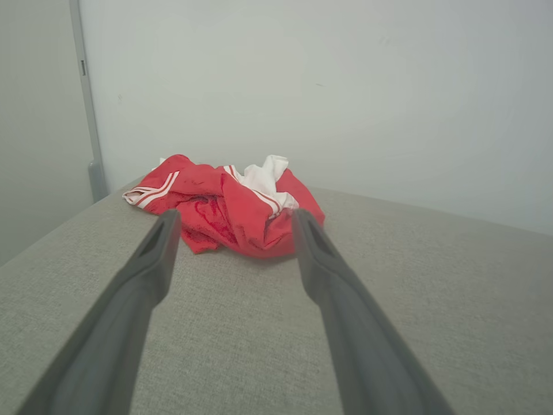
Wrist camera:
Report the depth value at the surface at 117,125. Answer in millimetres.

about 763 millimetres

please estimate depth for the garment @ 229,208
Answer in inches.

about 11.8 inches

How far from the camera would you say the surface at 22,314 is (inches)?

about 8.9 inches

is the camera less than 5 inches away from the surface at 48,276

no

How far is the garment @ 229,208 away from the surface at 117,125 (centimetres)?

about 66.3 centimetres

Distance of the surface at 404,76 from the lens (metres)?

about 0.571 metres

